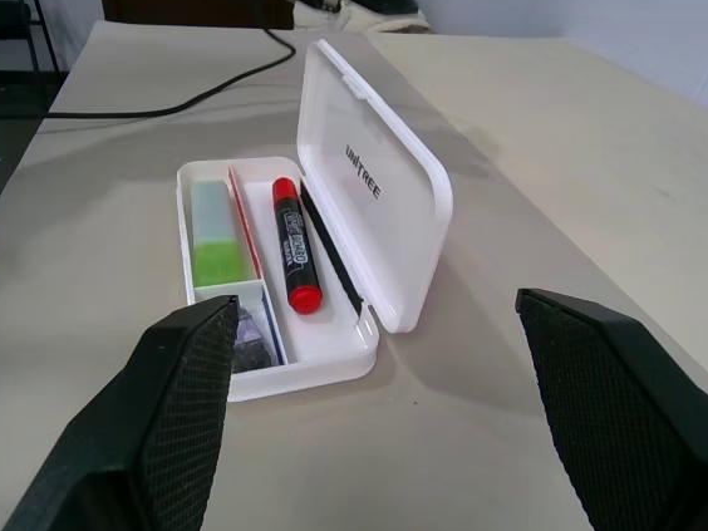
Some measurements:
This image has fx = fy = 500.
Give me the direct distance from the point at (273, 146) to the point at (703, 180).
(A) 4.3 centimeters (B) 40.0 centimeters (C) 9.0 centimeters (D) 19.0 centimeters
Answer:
B
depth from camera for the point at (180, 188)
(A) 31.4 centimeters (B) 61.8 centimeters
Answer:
A
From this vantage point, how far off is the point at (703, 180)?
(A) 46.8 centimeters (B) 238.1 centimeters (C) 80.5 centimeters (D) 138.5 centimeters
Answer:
A
